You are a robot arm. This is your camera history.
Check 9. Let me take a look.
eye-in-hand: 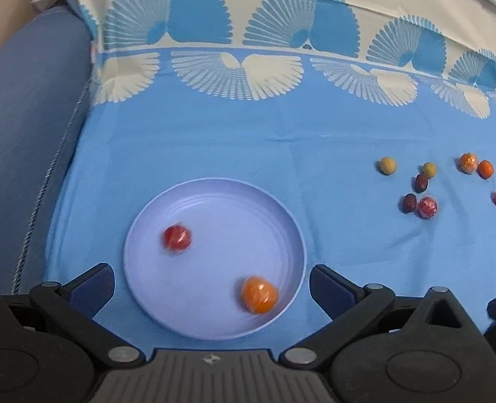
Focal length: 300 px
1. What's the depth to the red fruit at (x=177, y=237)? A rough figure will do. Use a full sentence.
The camera sees the red fruit at (x=177, y=237) at a depth of 33 centimeters.
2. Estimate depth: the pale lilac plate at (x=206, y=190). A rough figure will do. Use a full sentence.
Measured from the camera, the pale lilac plate at (x=206, y=190) is 38 centimeters away.
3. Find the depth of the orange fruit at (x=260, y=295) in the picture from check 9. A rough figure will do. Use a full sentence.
The distance between the lens and the orange fruit at (x=260, y=295) in the picture from check 9 is 29 centimeters.
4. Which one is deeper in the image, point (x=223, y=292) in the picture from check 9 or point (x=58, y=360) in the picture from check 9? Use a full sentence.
Of the pair point (x=58, y=360) in the picture from check 9 and point (x=223, y=292) in the picture from check 9, the one farther out is point (x=223, y=292) in the picture from check 9.
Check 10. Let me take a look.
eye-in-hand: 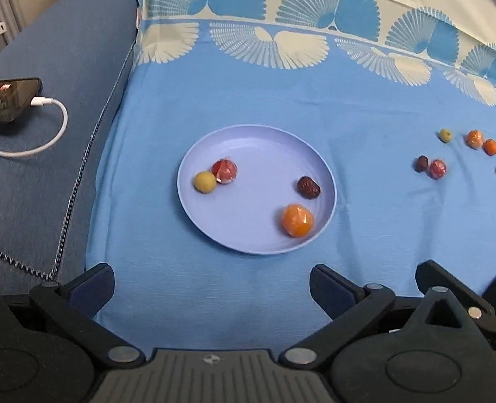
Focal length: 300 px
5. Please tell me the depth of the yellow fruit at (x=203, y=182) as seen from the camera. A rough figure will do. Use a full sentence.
The yellow fruit at (x=203, y=182) lies at roughly 37 centimeters from the camera.
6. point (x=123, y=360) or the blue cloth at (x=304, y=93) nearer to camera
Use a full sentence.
Between point (x=123, y=360) and the blue cloth at (x=304, y=93), the lens is nearest to point (x=123, y=360).
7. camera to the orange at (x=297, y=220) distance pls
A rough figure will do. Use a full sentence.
Relative to the camera, the orange at (x=297, y=220) sits at a depth of 34 centimeters.
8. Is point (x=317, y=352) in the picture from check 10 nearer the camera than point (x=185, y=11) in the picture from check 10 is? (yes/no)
yes
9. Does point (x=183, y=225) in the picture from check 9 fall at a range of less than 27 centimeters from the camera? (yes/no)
no
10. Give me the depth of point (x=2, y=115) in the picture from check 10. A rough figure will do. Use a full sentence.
Looking through the camera, point (x=2, y=115) in the picture from check 10 is about 21 centimeters away.
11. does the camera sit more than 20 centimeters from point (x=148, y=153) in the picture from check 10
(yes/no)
yes
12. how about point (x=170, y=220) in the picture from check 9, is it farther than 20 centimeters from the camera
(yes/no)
yes
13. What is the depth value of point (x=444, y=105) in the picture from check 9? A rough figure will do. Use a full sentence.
The distance from the camera to point (x=444, y=105) in the picture from check 9 comes out to 59 centimeters.
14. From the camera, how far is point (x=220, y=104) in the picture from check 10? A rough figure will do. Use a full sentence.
The z-distance from the camera to point (x=220, y=104) in the picture from check 10 is 49 centimeters.
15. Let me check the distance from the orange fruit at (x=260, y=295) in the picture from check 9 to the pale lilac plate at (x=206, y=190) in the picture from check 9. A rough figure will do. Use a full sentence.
The orange fruit at (x=260, y=295) in the picture from check 9 and the pale lilac plate at (x=206, y=190) in the picture from check 9 are 15 centimeters apart.
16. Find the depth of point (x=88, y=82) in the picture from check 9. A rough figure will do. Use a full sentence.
The depth at point (x=88, y=82) in the picture from check 9 is 48 centimeters.
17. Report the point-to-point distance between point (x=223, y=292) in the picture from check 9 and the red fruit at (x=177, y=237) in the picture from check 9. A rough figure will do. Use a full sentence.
The distance separating point (x=223, y=292) in the picture from check 9 and the red fruit at (x=177, y=237) in the picture from check 9 is roughly 8 centimeters.
